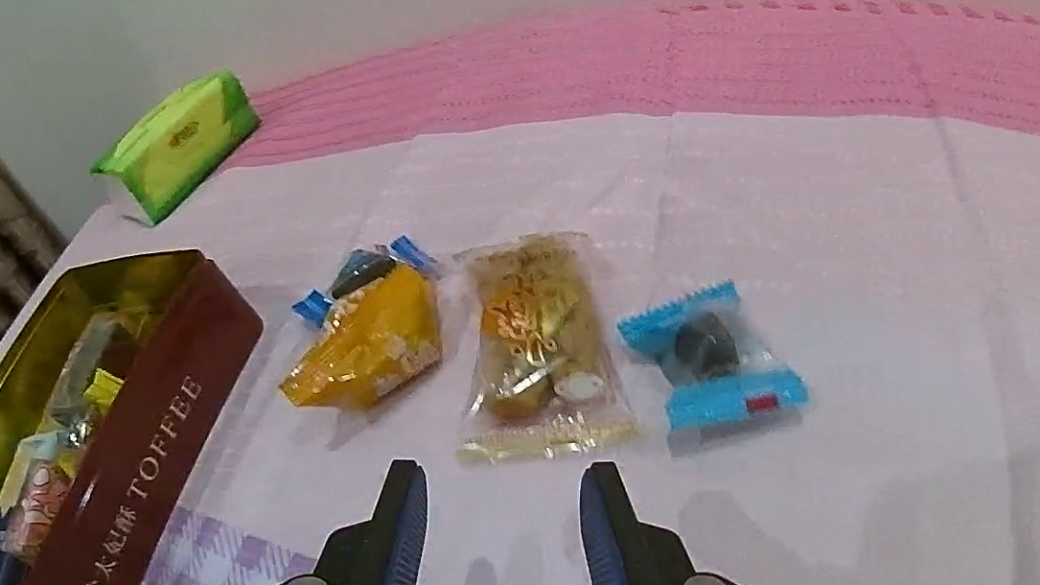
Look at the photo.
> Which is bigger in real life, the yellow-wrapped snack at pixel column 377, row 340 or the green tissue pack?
green tissue pack
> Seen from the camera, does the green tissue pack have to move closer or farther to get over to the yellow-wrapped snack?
closer
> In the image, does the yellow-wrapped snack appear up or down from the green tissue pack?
down
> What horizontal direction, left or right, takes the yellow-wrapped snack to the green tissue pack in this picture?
left
